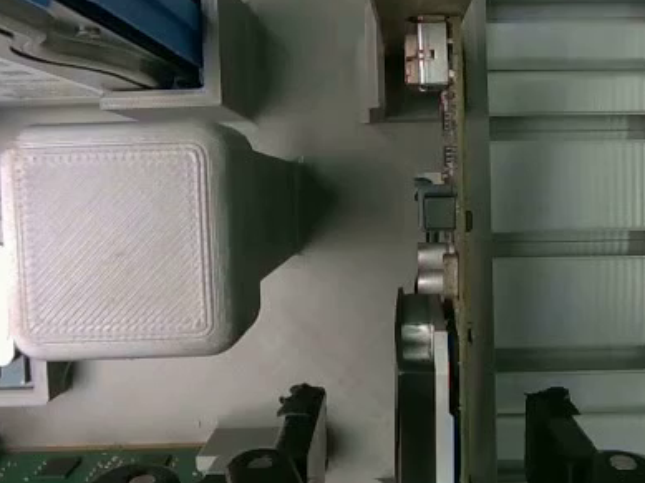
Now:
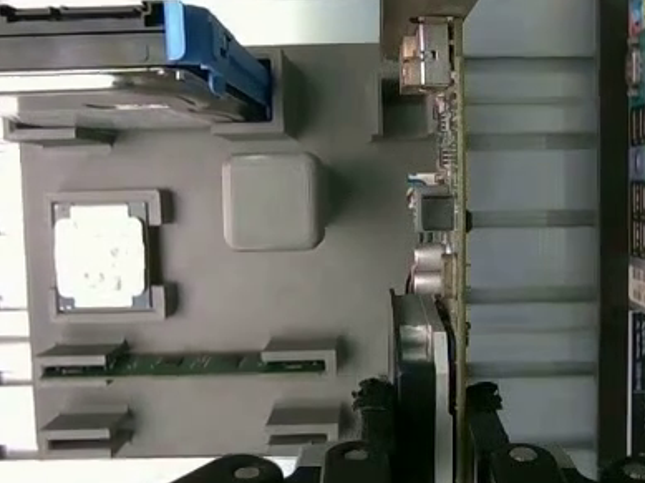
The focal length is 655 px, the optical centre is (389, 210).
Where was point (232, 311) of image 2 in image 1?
[157, 384]
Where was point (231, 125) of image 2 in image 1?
[135, 94]
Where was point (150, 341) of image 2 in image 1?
[32, 430]
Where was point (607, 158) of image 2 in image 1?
out of view
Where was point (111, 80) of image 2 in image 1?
out of view
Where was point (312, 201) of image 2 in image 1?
[217, 247]
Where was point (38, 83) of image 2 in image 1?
out of view
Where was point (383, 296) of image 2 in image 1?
[386, 361]
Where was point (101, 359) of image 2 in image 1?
out of view
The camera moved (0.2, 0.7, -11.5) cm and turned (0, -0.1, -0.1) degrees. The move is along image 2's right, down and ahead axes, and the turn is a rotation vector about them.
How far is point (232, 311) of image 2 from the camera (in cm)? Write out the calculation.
Same point in image 1: (157, 384)
Lens distortion: small
Without the rotation = (157, 384) rotated by (0, 0.1, 0.1) degrees = (158, 383)
Shift in x = 158 - 232 = -74 px
Pixels from centre = 158 - 389 = -231 px
Depth = (focal length * move right - pixels from centre * move ahead) / shift = (655 * 0.2 - (-231) * (-11.5)) / (-74) = (131 - 2656.5) / (-74) = -2525.5 / (-74) = 34.1 cm
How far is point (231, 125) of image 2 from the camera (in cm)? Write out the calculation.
Same point in image 1: (135, 94)
Lens distortion: small
Without the rotation = (135, 94) rotated by (0, 0.1, 0.1) degrees = (137, 94)
Shift in x = 137 - 231 = -94 px
Pixels from centre = 137 - 389 = -252 px
Depth = (focal length * move right - pixels from centre * move ahead) / shift = (655 * 0.2 - (-252) * (-11.5)) / (-94) = (131 - 2898) / (-94) = -2767 / (-94) = 29.4 cm
